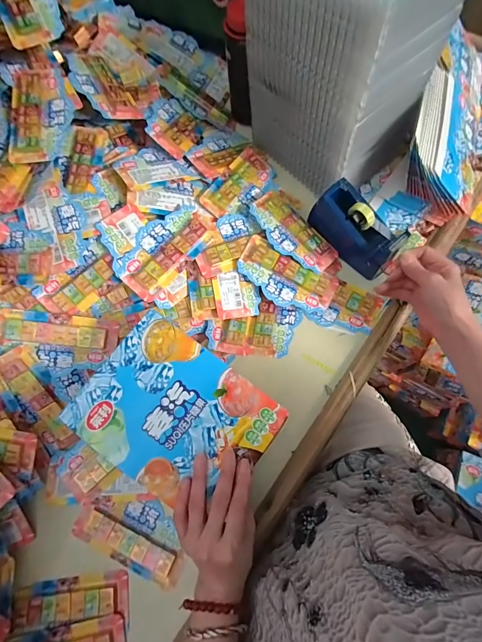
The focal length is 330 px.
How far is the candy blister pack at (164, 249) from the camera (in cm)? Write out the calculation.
Edge pixels: (126, 284), (200, 213)
Actual size ≈ 14.4 cm
Size in pixels = √((200 - 126)² + (284 - 213)²) = 103 px
Distance from the camera = focal length · actual size / size in pixels = 330 · 14.4 / 103 = 46.1 cm
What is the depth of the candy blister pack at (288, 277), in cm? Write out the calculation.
Edge pixels: (241, 255), (329, 304)
Actual size ≈ 14.7 cm
Size in pixels = √((329 - 241)² + (304 - 255)²) = 101 px
Distance from the camera = focal length · actual size / size in pixels = 330 · 14.7 / 101 = 48.0 cm
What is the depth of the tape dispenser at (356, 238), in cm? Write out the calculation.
Edge pixels: (319, 197), (391, 260)
Actual size ≈ 13.7 cm
Size in pixels = √((391 - 319)² + (260 - 197)²) = 96 px
Distance from the camera = focal length · actual size / size in pixels = 330 · 13.7 / 96 = 47.1 cm
